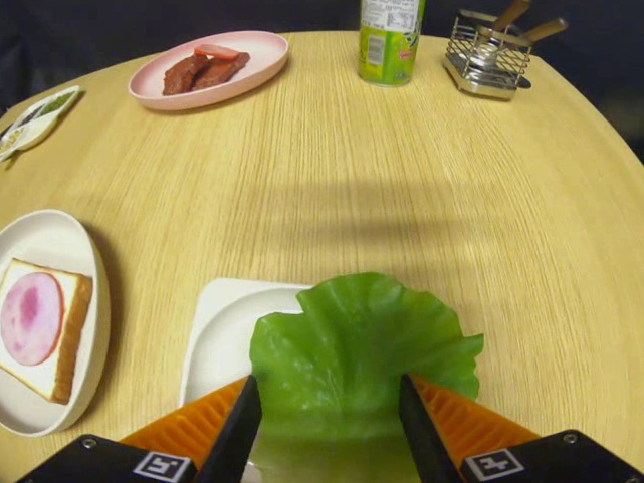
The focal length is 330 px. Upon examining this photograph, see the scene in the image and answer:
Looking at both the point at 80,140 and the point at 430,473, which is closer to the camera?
the point at 430,473

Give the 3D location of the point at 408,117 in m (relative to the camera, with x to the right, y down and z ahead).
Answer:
(0.083, -0.139, 0.293)

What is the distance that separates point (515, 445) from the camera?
6.6cm

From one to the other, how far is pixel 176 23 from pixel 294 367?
0.714m

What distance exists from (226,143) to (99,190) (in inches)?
5.44

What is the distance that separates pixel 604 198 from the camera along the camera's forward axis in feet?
0.787

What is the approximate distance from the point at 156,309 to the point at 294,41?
45.6cm

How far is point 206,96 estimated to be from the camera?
0.293m

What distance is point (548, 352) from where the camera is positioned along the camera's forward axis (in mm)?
171

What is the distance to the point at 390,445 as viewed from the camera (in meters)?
0.120

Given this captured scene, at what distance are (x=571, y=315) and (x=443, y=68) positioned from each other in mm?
355

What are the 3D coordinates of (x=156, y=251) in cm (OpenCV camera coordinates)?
(-12.4, 0.8, 22.6)

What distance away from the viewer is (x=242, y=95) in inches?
12.84

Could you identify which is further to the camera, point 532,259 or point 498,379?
point 532,259

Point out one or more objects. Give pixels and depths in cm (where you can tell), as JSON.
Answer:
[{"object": "ruffled green lettuce leaf", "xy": [348, 378], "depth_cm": 13.8}, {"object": "ham-topped bread slice", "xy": [36, 327]}, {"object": "small white tray", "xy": [217, 327], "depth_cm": 19.1}]

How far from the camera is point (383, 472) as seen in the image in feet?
0.370

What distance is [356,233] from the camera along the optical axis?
227mm

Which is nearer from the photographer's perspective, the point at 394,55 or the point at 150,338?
the point at 150,338
